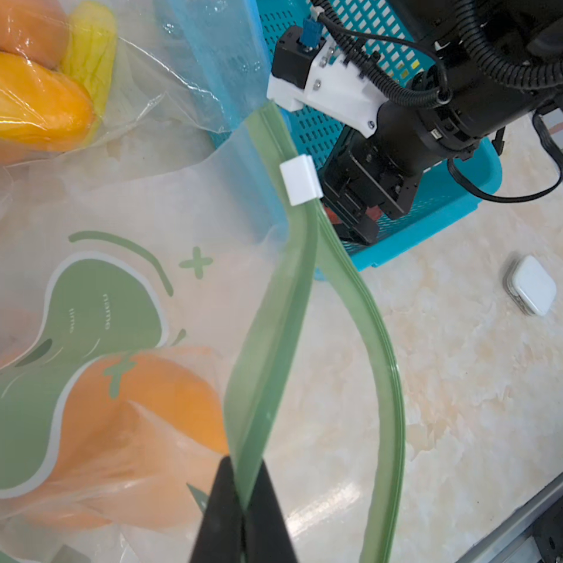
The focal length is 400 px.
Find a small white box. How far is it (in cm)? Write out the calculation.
Location: (532, 286)
Endpoints: (514, 264), (549, 309)
Apparent size = √((549 - 514)² + (309 - 264)²) = 57 px
Actual size ≈ 6.8 cm
Distance = focal length × actual size / apparent size = 400 × 6.8 / 57 = 47.7 cm
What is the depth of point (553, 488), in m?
0.441
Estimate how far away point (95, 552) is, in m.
0.276
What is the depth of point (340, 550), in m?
0.342
